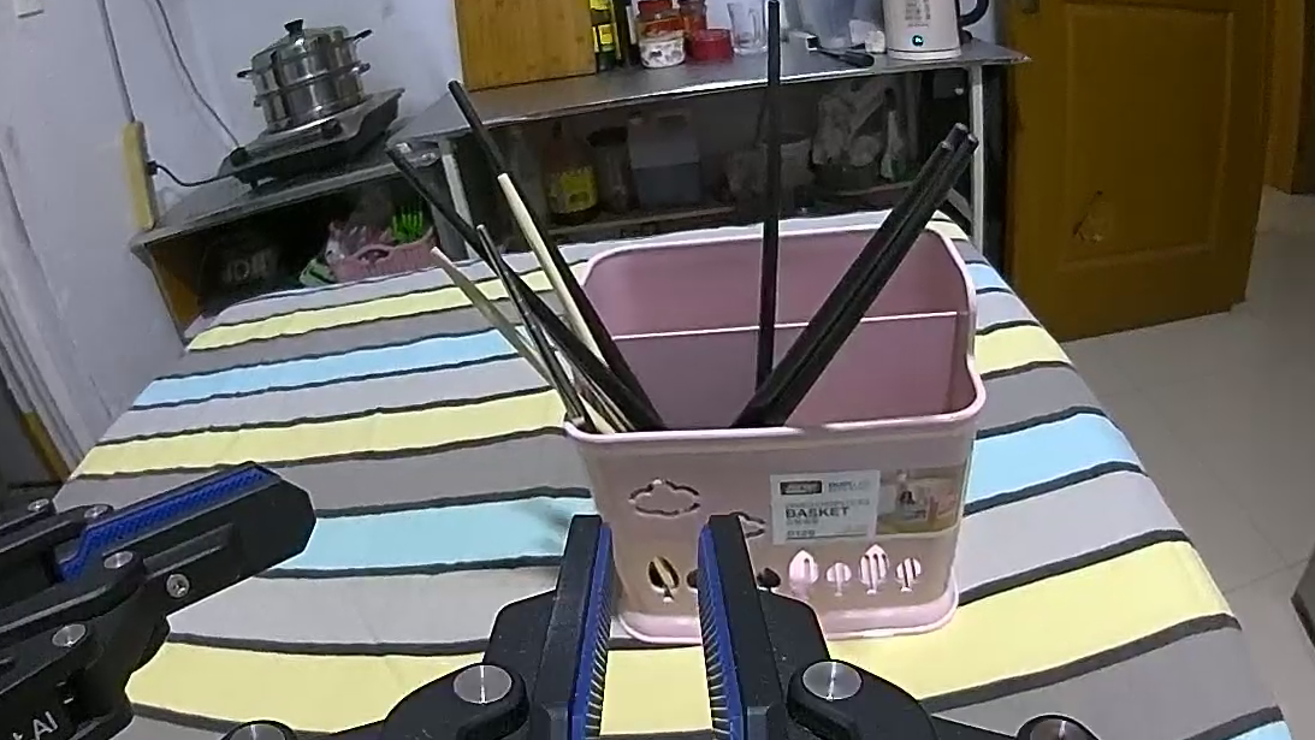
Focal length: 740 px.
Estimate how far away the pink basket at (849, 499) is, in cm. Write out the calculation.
True size ≈ 13.7 cm
Edges: (576, 443), (974, 428)
Size in the image = √((974 - 576)² + (443 - 428)²) = 398 px
Depth = focal length × true size / size in the image = 740 × 13.7 / 398 = 25.5 cm
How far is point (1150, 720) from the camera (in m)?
0.21
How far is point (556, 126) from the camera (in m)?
1.60
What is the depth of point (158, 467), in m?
0.48
